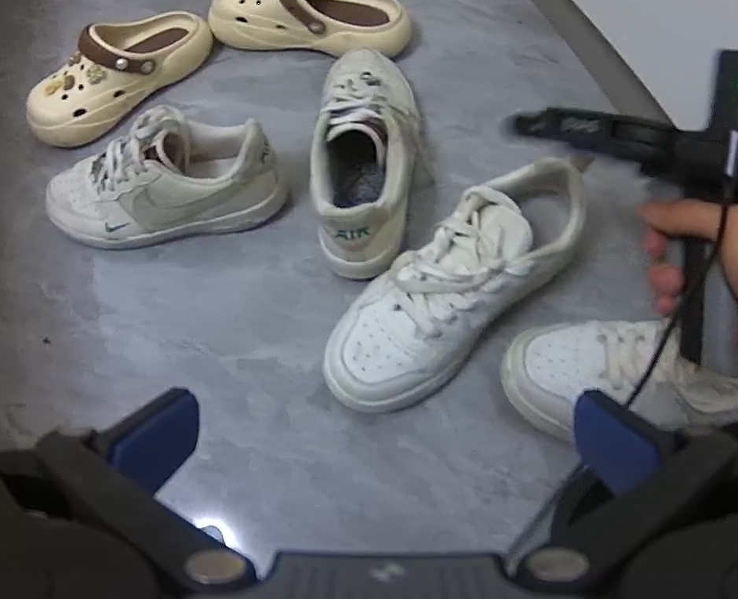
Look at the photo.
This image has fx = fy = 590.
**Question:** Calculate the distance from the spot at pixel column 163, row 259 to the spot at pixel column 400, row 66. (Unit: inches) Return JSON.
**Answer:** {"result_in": 13.3}

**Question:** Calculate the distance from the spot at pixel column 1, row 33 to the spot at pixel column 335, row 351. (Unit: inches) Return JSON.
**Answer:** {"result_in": 30.9}

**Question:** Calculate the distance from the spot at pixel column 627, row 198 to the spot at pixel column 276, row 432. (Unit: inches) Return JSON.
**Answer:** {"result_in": 15.7}

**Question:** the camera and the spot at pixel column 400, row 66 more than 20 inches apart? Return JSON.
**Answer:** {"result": true}

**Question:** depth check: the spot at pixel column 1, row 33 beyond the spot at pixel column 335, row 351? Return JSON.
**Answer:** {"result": true}

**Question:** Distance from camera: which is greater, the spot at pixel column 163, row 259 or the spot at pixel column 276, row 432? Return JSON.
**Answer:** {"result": "spot at pixel column 163, row 259"}

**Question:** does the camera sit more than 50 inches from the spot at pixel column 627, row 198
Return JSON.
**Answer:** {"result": false}

